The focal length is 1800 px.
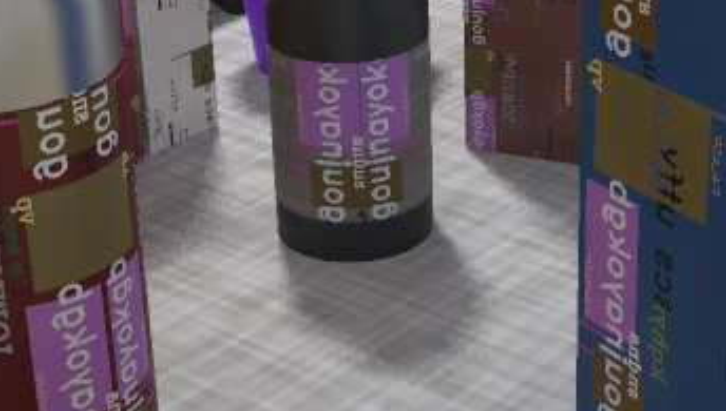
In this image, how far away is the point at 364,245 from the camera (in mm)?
593

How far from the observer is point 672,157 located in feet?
1.333

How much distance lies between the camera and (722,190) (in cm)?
39.5

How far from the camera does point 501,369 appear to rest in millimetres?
533

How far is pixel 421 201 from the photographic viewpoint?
599mm

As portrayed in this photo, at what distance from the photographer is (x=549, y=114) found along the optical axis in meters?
0.651

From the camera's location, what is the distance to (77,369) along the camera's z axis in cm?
44.6
